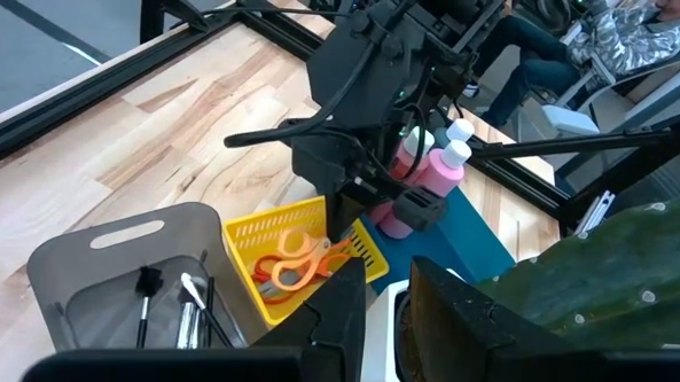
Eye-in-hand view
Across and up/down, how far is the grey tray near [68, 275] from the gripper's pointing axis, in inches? 9.8 inches to the left, 3.9 inches down.
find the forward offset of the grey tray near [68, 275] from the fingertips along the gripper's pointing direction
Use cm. 16.8 centimeters.
